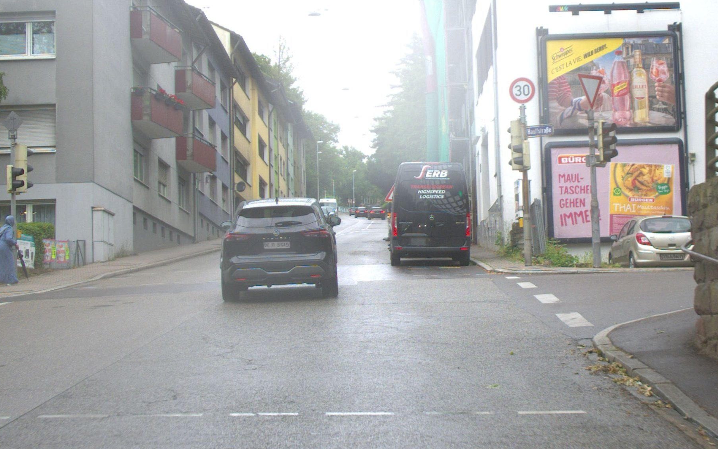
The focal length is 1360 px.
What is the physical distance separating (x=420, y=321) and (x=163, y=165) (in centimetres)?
3354

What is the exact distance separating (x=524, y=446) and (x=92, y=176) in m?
32.5

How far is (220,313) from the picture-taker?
19569mm

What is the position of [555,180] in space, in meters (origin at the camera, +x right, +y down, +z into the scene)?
(5.52, -1.24, 38.10)

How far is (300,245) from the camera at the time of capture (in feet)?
66.5

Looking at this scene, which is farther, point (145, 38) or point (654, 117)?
point (145, 38)

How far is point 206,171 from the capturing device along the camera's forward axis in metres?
59.3

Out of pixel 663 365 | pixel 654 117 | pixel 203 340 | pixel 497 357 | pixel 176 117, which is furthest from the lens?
pixel 176 117

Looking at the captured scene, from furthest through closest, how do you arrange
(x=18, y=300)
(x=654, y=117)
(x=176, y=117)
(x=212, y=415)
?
(x=176, y=117), (x=654, y=117), (x=18, y=300), (x=212, y=415)

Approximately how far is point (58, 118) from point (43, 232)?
24.9 feet

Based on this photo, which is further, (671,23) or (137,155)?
(137,155)

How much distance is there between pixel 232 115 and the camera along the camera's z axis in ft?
236

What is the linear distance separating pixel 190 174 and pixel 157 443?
157 feet

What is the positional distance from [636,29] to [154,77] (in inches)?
749

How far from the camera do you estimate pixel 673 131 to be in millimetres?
38097

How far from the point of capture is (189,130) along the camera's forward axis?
4893 cm

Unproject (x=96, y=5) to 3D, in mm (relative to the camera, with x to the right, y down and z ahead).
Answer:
(-7812, -6459, 40305)

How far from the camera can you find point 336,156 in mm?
20339

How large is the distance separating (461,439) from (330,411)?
1482mm

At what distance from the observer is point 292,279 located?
20263 mm

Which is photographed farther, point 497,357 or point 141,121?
point 141,121

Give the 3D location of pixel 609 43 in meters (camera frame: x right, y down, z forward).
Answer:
(7.07, -5.08, 38.33)

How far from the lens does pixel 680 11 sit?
38378mm
